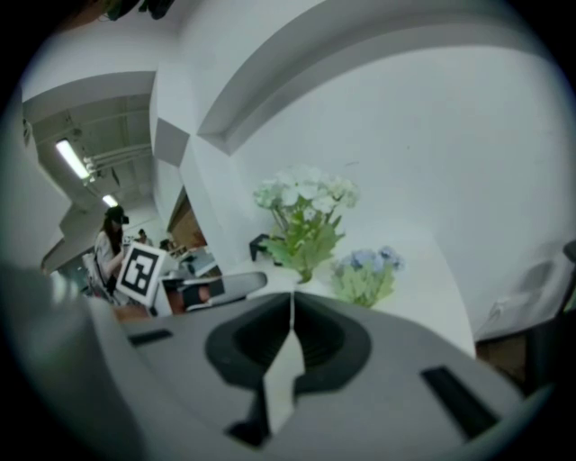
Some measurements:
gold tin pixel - not in the image
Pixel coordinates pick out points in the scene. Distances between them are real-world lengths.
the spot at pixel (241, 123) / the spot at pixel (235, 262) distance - 28 inches
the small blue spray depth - 9 inches
